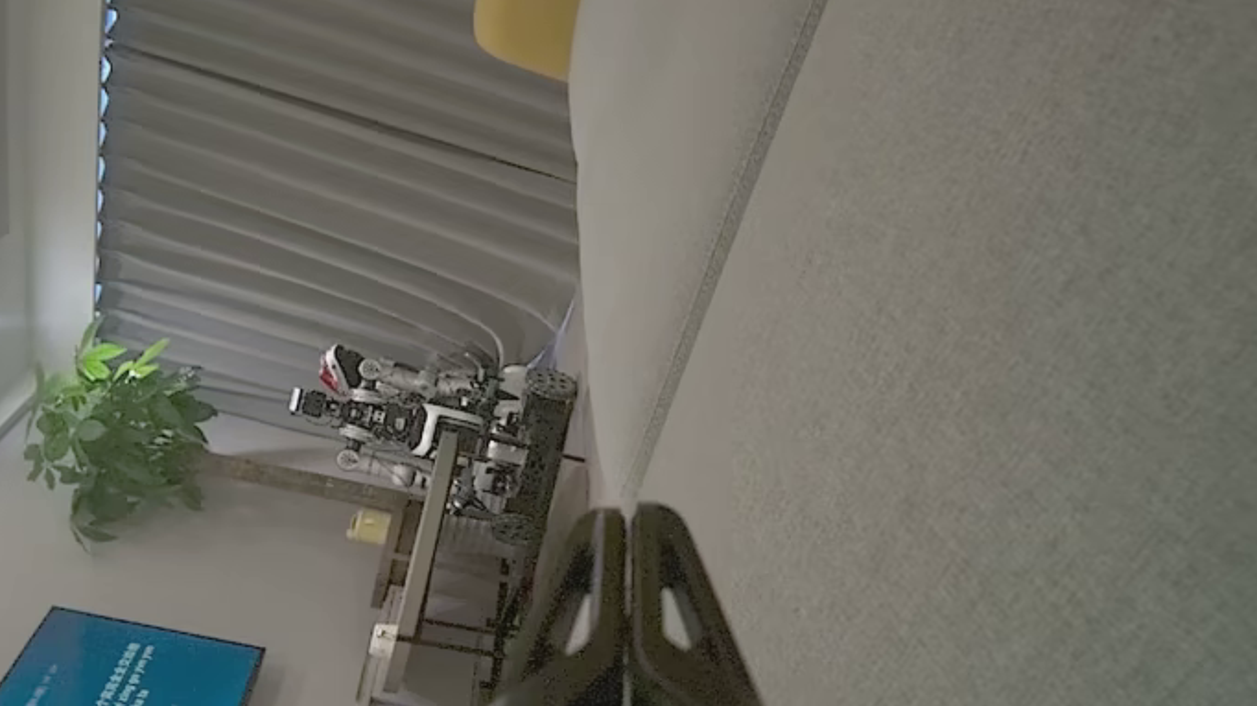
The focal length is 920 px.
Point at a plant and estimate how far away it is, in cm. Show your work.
Pixel: (118, 411)
Edges: (104, 541), (129, 359)
Apparent size = sqrt((129 - 104)^2 + (541 - 359)^2) = 184 px
Physical size: about 78.8 cm
Distance from the camera = focal length * physical size / apparent size = 920 * 78.8 / 184 = 394.0 cm
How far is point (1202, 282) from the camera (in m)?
0.180
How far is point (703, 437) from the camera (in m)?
0.451
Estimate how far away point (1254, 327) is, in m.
0.168
